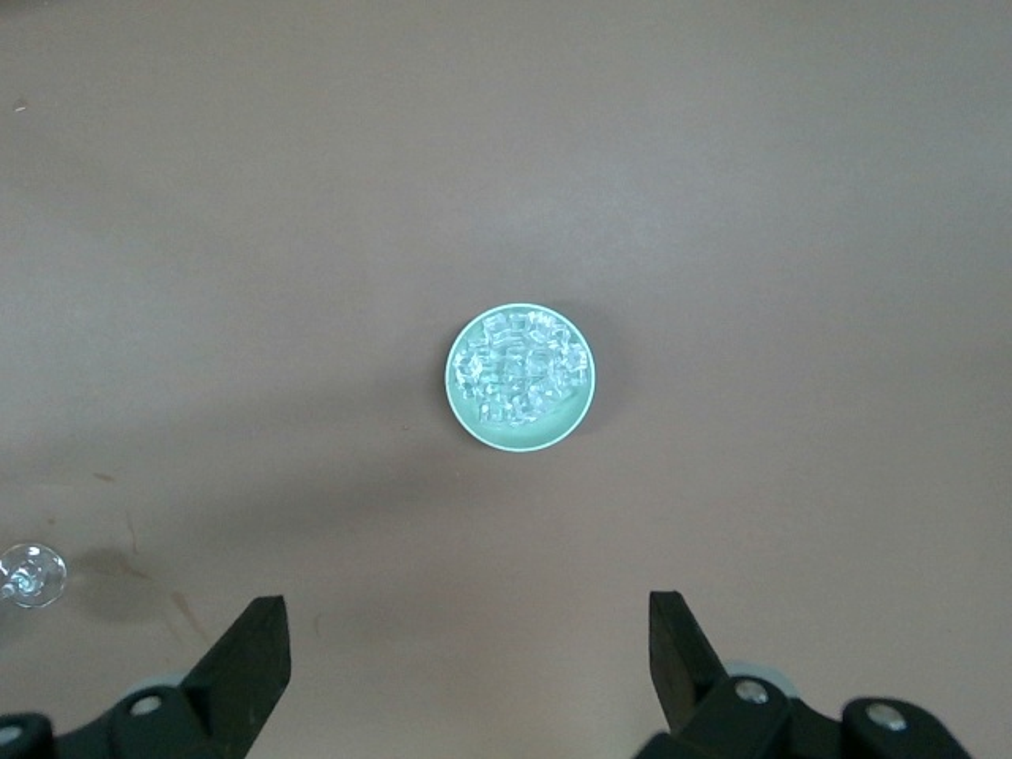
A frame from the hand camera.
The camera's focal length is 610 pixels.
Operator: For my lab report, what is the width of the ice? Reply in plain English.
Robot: A grasp on the ice requires a jaw opening of about 10.8 centimetres.
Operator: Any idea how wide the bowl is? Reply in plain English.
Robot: The physical width of the bowl comes out to 13.5 centimetres.
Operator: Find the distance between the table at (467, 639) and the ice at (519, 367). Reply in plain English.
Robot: The straight-line distance between the table and the ice is 29.9 centimetres.
